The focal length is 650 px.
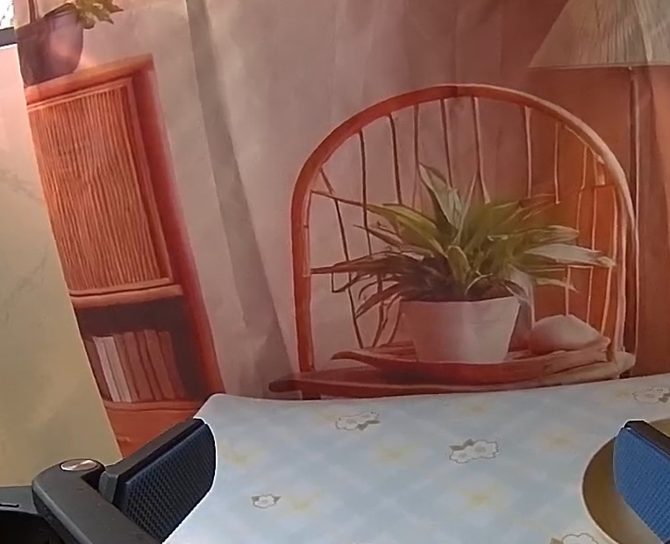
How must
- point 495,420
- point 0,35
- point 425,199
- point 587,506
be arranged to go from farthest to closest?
point 0,35 > point 425,199 > point 495,420 > point 587,506

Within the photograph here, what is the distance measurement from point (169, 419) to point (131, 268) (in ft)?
0.721

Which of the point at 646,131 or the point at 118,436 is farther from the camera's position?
the point at 118,436

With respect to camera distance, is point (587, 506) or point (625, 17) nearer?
point (587, 506)

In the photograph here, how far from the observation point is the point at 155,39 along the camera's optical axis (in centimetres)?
71.5

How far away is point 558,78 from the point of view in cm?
66.2

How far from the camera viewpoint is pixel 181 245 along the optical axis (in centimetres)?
80.0

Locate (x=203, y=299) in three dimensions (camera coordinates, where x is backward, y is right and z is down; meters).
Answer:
(-0.820, -0.168, 0.034)

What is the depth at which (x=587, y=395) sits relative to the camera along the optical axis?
0.632 metres

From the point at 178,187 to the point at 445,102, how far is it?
1.083ft

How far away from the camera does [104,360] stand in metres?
0.876

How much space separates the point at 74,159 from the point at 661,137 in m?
0.709

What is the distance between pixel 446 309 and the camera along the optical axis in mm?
774

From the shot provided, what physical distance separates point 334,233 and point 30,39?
468 mm

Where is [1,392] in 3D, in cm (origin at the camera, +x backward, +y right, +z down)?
(-97.5, -55.7, 19.5)

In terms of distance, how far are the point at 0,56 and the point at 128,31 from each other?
34.6cm

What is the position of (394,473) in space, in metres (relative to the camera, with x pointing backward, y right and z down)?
(-0.571, 0.051, 0.182)

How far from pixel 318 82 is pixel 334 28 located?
0.063m

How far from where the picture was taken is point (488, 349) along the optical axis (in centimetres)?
77.7

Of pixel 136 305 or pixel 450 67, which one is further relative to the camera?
pixel 136 305

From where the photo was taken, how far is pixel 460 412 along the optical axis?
0.651m

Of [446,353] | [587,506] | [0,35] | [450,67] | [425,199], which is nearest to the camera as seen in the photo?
[587,506]

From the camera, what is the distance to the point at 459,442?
0.600 metres
